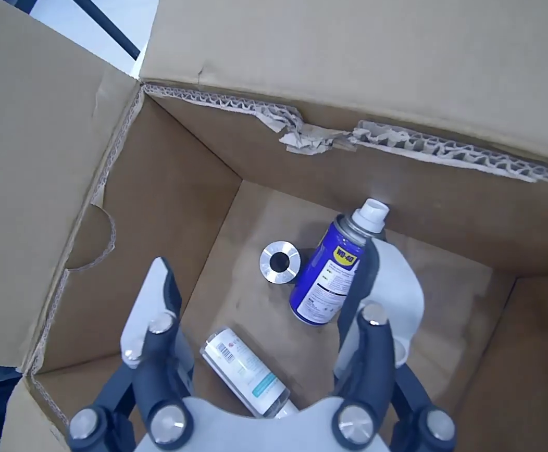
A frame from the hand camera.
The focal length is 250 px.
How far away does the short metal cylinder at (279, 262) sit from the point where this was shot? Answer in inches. That's 10.0 in.
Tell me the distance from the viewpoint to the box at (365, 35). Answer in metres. Approximately 0.119 m.
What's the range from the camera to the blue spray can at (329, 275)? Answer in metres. Around 0.196 m.
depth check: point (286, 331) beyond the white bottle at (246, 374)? Yes
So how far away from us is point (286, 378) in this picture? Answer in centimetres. It's about 25.4 cm away.
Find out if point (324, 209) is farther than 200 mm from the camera Yes
